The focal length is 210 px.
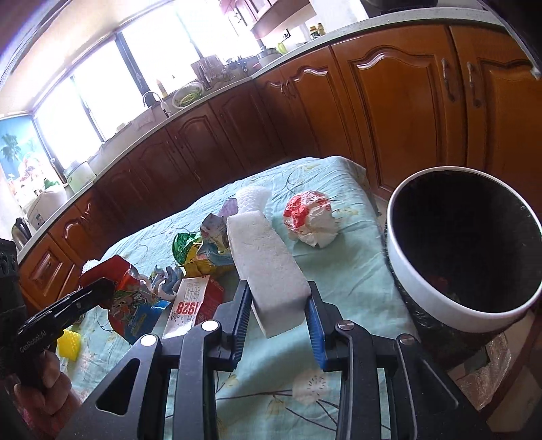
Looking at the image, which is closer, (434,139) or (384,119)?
(434,139)

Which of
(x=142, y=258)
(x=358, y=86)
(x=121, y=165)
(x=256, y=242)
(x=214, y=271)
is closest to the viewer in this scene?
(x=256, y=242)

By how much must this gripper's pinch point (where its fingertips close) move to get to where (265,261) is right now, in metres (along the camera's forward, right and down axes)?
(-0.010, -0.007, -0.020)

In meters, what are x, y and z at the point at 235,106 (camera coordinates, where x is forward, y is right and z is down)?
(1.274, -0.281, -0.897)

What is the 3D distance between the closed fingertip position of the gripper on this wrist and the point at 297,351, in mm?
64

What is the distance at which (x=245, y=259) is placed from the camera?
12.1 cm

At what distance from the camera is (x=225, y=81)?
4.679 feet

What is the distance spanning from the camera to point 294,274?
0.113 meters

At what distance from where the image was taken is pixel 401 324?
13.2 centimetres

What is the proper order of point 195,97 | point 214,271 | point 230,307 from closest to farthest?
point 230,307 < point 214,271 < point 195,97

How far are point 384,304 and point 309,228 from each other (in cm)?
10.7

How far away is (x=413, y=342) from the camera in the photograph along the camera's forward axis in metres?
0.063

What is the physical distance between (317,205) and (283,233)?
0.076 meters

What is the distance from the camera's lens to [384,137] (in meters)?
0.617

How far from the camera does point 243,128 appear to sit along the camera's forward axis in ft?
4.522

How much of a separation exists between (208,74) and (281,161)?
3.351 feet

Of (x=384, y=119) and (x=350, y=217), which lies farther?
(x=384, y=119)

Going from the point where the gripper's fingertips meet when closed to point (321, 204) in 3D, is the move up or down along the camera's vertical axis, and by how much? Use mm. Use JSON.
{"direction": "up", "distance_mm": 65}

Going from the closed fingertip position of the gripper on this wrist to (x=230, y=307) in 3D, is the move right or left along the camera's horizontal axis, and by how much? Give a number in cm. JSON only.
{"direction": "left", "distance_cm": 2.2}

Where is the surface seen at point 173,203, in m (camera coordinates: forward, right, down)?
(1.445, -0.776, -0.216)

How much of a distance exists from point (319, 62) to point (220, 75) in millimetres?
1196

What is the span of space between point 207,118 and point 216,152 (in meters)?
0.267

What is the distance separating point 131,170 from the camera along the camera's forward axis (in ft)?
3.931

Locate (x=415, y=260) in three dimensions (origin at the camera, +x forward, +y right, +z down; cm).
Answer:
(21.0, 17.0, 3.5)

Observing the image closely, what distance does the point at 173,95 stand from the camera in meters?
1.407

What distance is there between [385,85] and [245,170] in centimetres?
124.0

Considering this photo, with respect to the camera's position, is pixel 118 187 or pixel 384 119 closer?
pixel 384 119
